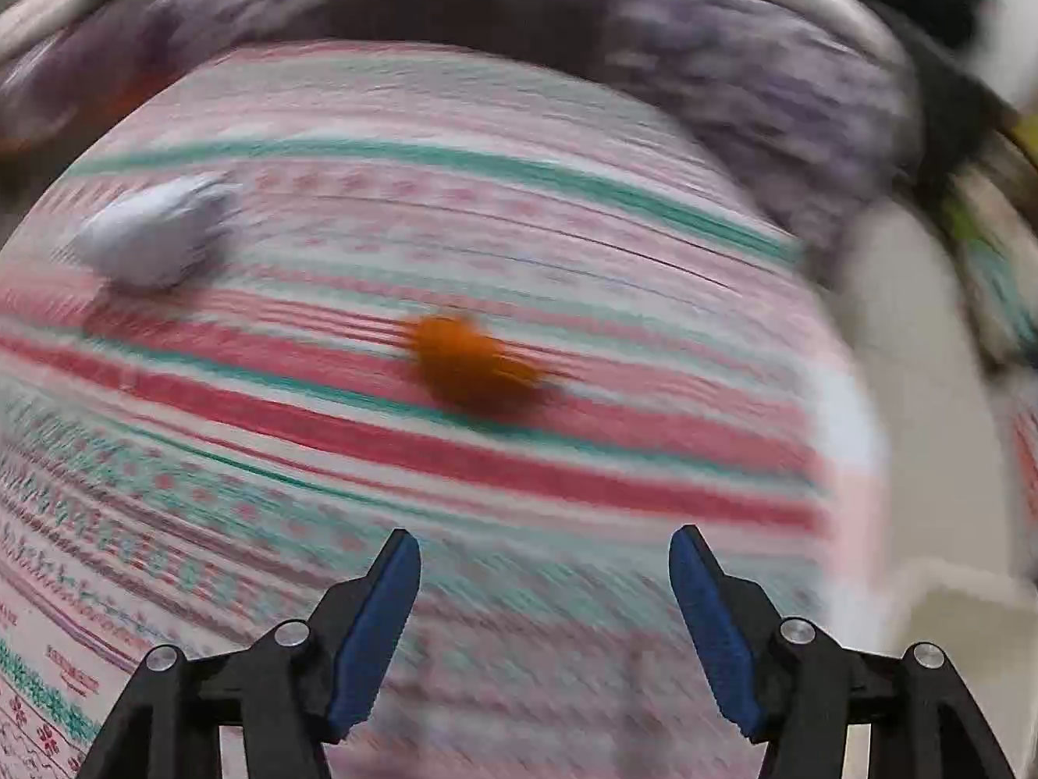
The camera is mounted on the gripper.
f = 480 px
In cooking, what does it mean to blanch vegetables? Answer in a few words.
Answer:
Boil briefly, then cool quickly
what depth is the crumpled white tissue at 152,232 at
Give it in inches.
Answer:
5.8 in.
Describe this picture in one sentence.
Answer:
A blurry view past a gripper shows a small orange object and a crumpled white one lying on a patterned cloth with red, green and white stripes.
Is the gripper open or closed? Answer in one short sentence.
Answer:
The gripper is open.
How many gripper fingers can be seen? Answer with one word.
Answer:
Two
